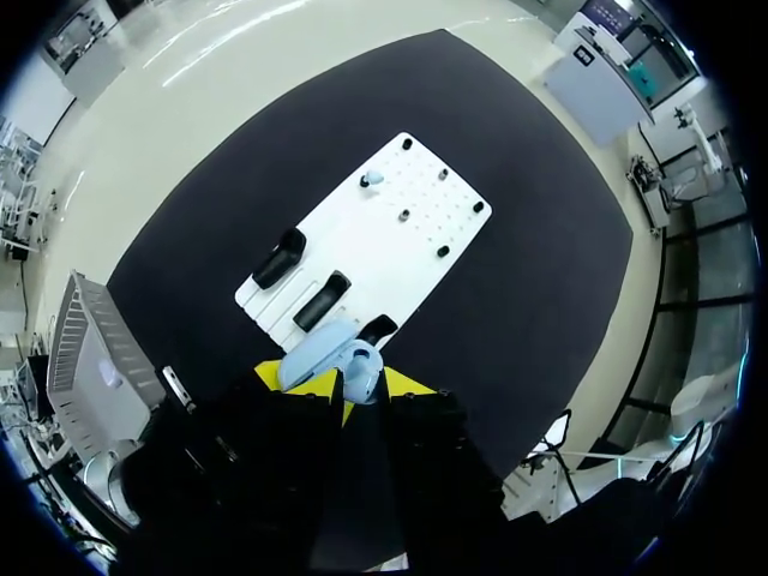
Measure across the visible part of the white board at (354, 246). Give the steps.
Real size ~ 15.9 cm
Opposite edges: (315, 208), (418, 307)
Size in pixels = sqrt((418 - 315)**2 + (307 - 208)**2) = 143 px
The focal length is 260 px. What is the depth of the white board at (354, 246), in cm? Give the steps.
Depth = focal length * real size / size in pixels = 260 * 15.9 / 143 = 28.9 cm
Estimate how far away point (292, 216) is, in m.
0.27
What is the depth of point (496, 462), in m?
0.26
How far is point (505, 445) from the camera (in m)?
0.26
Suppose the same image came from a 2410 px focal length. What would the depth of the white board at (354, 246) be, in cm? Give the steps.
Depth = focal length * real size / size in pixels = 2410 * 15.9 / 143 = 268.0 cm
